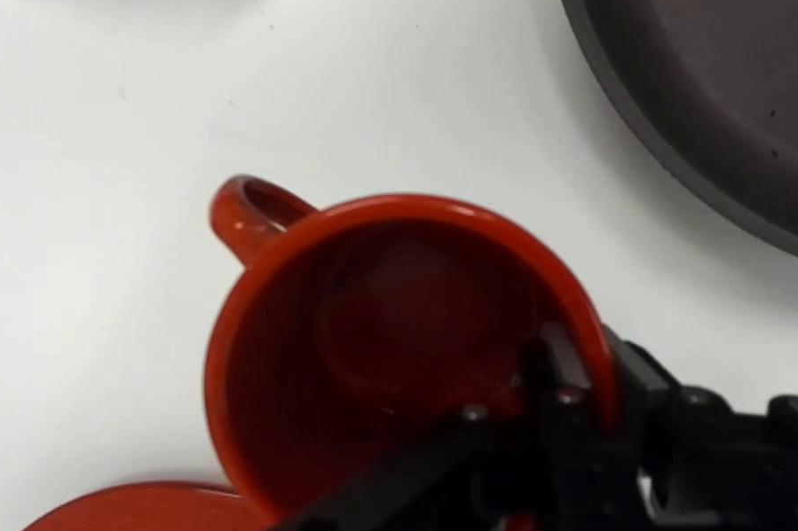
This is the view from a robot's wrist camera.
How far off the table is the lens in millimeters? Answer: 296
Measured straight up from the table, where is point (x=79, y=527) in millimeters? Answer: 15
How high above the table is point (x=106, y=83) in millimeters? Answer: 0
